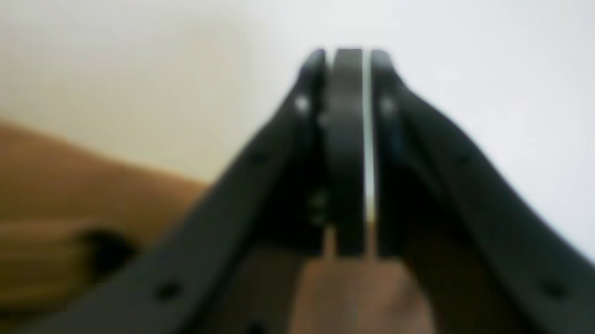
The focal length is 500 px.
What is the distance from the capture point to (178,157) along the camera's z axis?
0.161 m

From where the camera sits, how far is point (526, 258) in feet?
0.196

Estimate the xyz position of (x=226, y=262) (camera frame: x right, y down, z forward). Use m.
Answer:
(-0.008, 0.012, 0.065)

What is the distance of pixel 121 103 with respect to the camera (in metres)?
0.156

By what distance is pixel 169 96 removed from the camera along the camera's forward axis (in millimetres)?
162

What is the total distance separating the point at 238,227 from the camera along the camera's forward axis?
0.070 m

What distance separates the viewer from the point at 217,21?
6.72 inches

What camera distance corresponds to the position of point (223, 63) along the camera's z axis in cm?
17.0

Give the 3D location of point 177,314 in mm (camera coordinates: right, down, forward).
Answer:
(-12, 16, 57)

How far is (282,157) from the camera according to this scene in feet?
0.274

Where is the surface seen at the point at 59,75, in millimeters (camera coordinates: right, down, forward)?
(-67, -27, 150)

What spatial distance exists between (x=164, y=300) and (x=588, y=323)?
4.6cm

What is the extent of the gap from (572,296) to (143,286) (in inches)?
1.93

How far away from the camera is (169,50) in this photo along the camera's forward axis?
0.163 meters
